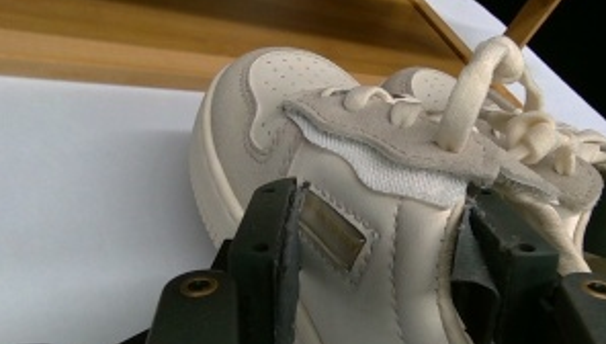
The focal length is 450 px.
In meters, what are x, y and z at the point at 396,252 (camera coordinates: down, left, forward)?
(0.016, -0.019, 0.087)

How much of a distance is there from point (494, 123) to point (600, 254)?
53mm

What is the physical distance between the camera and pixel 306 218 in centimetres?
10.2

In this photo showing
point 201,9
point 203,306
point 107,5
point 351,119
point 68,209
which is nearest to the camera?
point 203,306

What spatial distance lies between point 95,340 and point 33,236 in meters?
0.04

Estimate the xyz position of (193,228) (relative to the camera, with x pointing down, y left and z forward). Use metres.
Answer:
(0.022, 0.043, 0.176)

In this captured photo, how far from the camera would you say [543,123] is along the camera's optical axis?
0.419 feet

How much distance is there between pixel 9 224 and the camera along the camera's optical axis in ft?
0.50

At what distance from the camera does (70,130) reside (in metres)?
0.19

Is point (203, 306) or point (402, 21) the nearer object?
point (203, 306)

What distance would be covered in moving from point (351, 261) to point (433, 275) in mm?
17

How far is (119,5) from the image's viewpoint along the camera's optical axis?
0.25 m

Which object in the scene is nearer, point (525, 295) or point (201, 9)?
point (525, 295)

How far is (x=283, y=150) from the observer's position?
0.390 feet

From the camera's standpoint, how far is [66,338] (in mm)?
133

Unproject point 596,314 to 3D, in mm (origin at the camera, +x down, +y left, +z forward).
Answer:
(20, -42, 60)

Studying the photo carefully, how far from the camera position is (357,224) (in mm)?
93

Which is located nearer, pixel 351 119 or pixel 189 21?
pixel 351 119

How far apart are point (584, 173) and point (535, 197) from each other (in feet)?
0.11

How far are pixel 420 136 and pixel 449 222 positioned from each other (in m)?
0.02

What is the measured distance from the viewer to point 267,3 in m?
0.32

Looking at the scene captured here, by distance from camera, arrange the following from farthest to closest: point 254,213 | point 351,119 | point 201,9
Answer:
point 201,9 > point 351,119 > point 254,213
